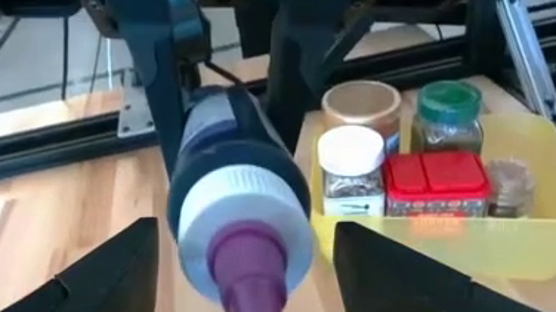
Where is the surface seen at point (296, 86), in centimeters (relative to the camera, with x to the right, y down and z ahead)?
(0.5, -2.3, 16.0)

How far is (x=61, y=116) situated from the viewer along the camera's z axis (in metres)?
0.636

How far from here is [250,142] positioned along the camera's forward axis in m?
0.112

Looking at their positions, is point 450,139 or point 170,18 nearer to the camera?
point 170,18

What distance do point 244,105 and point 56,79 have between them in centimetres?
288.9

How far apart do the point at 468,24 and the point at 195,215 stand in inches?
22.45

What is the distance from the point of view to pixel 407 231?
354 mm

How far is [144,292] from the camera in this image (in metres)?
0.090

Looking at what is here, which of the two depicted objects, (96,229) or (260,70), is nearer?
(96,229)

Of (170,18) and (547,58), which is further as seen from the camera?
(547,58)

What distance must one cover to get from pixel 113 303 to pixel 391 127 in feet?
1.052

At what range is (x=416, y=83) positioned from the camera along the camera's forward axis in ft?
1.974

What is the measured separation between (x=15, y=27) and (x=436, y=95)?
396.3cm

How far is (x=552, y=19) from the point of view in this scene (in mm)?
646

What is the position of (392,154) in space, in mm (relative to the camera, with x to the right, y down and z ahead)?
(83, -1, 373)

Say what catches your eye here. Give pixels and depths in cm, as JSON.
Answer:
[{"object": "purple-capped bottle", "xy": [237, 203], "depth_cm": 9.4}]

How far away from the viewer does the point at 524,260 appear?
0.360 m

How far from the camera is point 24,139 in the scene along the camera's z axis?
58.3cm
